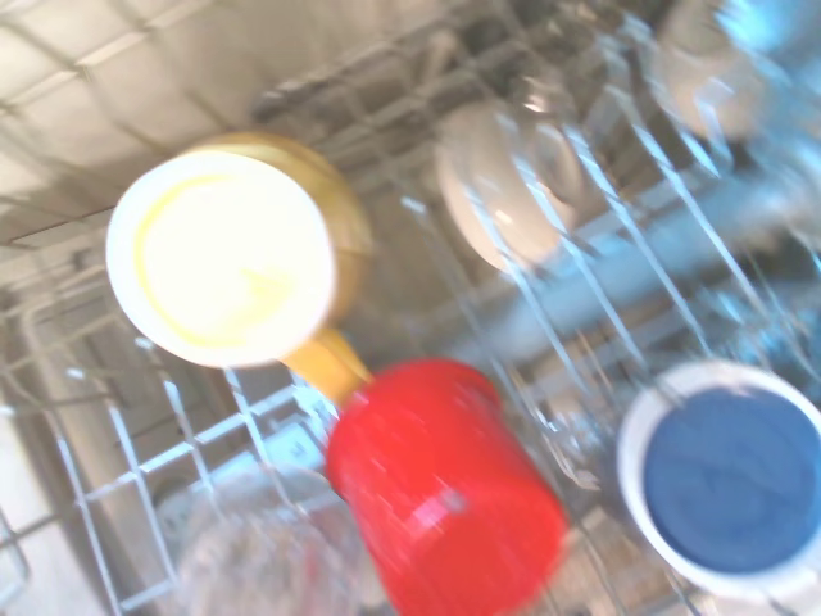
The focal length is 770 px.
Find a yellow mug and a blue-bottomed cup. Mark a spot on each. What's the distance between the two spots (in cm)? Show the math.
Yellow mug: at (237, 252), depth: about 30.2 cm
Blue-bottomed cup: at (725, 479), depth: about 31.3 cm
Difference across the image: about 21.5 cm
Depth difference = 31.3 - 30.2 = 1.1 cm
Total distance = sqrt(difference across the image^2 + depth difference^2) = sqrt(21.5^2 + 1.1^2) = 21.5 cm
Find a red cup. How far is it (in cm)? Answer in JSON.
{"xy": [443, 489], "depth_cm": 30.2}
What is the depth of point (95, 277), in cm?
50.7
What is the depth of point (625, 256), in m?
0.416
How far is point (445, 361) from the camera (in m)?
0.365
